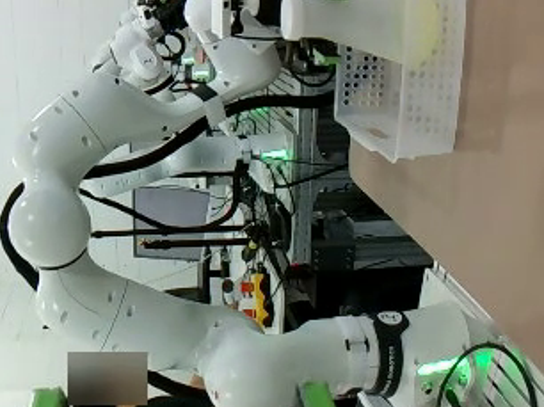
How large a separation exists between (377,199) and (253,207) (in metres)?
1.64

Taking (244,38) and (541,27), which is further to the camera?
(244,38)

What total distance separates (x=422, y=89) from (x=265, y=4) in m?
0.23

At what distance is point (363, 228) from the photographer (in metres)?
2.31

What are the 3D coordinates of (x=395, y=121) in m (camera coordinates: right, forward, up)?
(0.157, 0.801, 0.103)

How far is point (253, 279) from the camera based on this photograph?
223.9 centimetres

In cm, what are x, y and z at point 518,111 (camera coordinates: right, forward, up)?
(23.2, 57.2, 8.7)

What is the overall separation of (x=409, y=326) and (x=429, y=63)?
1.356 feet

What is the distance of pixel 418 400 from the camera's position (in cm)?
89.2

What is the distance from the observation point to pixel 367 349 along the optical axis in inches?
34.95

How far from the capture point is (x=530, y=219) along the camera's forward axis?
22.02 inches

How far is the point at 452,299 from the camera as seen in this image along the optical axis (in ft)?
3.17

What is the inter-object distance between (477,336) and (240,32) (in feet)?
1.77

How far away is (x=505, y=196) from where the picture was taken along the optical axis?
0.60 m

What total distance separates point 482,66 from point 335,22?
18.6cm

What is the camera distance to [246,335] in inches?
34.36

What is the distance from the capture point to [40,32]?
4.09 m

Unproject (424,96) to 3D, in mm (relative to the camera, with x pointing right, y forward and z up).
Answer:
(164, 670, 113)

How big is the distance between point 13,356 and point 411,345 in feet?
11.05
